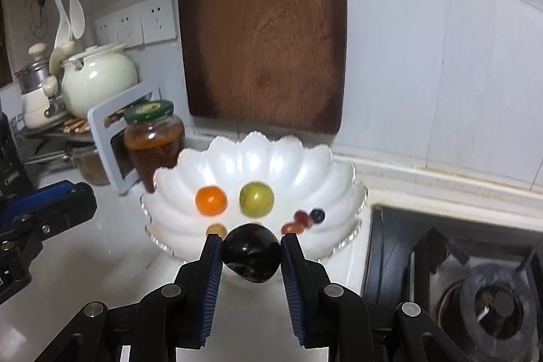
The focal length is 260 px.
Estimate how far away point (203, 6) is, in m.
0.353
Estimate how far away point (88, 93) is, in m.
0.386
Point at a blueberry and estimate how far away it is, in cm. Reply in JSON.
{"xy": [317, 216], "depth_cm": 33.8}
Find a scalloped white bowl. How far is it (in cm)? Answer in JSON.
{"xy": [205, 167], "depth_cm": 42.1}
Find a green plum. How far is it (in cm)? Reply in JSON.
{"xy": [256, 199], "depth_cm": 34.3}
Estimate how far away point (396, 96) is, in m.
0.337
